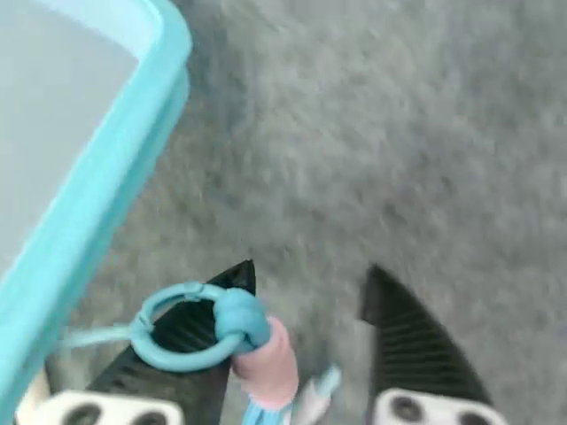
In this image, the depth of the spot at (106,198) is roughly 8 cm.
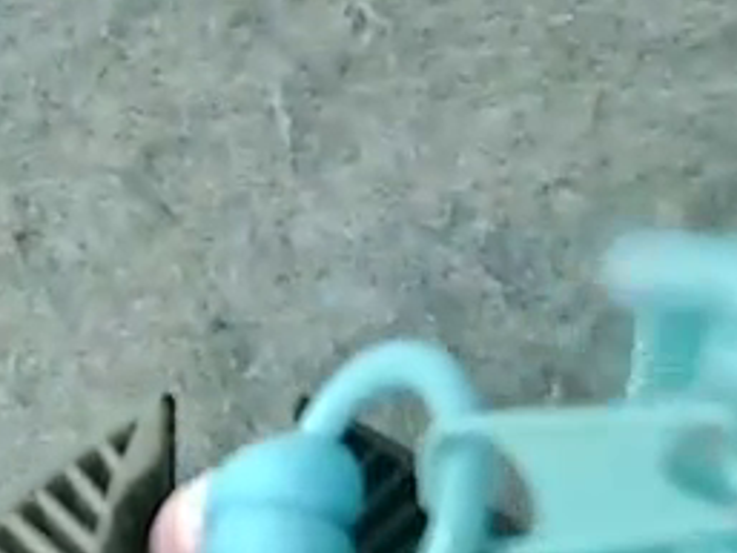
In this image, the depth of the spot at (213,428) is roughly 22 cm.
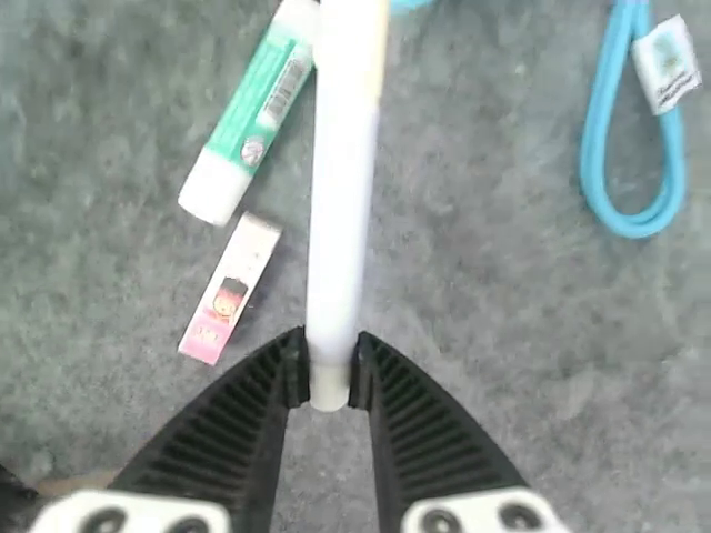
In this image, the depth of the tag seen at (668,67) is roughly 20 cm.
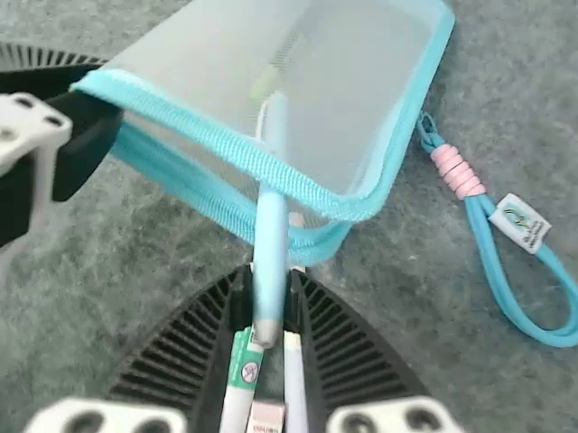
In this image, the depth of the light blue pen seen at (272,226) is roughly 14 cm.
